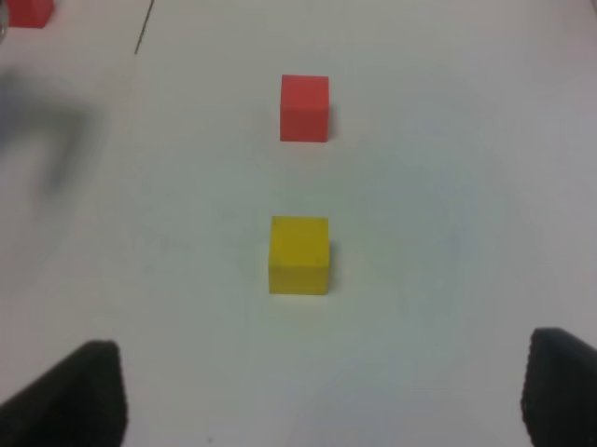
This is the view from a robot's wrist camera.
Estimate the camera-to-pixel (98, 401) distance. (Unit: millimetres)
106 mm.
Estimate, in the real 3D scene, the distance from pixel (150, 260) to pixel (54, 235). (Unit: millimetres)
76 mm.
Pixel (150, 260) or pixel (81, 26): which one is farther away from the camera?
Pixel (81, 26).
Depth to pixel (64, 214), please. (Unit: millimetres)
436 mm.
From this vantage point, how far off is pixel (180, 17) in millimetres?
597 mm.
